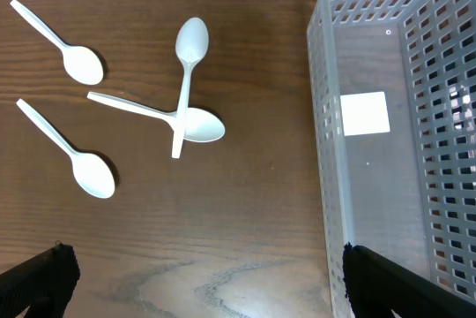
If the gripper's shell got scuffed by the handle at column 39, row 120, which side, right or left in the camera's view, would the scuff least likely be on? Right
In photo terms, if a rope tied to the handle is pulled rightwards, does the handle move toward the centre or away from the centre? Toward the centre
